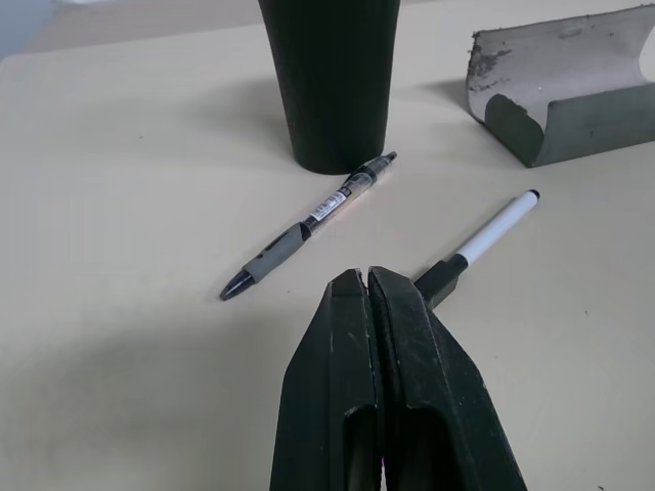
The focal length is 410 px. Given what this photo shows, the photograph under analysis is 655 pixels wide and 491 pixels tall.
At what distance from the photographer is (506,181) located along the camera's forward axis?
0.805 ft

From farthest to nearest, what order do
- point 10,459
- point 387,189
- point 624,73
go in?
point 624,73
point 387,189
point 10,459

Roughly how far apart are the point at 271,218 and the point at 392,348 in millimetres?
172

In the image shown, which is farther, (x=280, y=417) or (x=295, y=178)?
(x=295, y=178)

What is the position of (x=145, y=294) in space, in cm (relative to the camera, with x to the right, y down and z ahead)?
(-8.8, 2.2, 19.3)

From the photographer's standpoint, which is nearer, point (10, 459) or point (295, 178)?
point (10, 459)

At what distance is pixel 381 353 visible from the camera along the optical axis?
68 mm

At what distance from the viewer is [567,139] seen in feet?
0.812

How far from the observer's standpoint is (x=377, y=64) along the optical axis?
21.0 cm

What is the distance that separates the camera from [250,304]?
0.187 metres

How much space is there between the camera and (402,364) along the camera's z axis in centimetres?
6.3

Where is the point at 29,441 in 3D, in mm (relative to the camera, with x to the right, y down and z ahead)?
(-111, 72, 147)

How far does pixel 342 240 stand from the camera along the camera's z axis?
21.5cm

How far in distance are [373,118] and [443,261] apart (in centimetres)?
9.8

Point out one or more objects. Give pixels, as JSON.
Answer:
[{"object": "cup", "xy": [334, 76]}]

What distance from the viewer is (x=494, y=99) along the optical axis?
0.867ft

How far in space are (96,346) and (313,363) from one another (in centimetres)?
14.7
